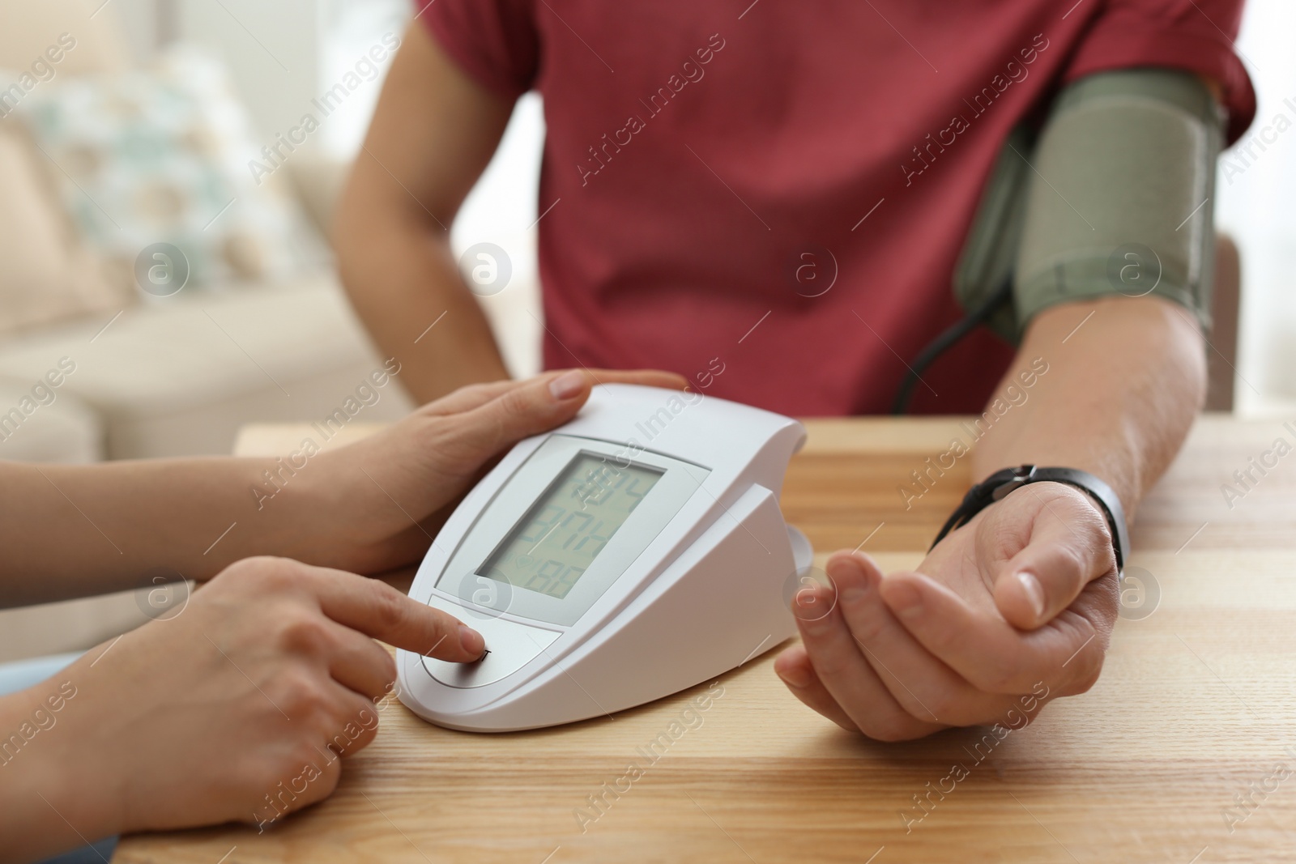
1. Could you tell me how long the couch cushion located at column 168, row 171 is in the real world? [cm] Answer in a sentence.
The longest side of the couch cushion located at column 168, row 171 is approximately 38.8 cm.
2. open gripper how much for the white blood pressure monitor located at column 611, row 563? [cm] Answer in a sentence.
The breadth of the white blood pressure monitor located at column 611, row 563 is about 10.9 cm.
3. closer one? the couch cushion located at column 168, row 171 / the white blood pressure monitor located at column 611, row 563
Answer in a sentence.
When the couch cushion located at column 168, row 171 and the white blood pressure monitor located at column 611, row 563 are compared by distance to the camera, the closer is the white blood pressure monitor.
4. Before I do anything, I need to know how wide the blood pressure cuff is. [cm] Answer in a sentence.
The real width of the blood pressure cuff is roughly 13.4 cm.
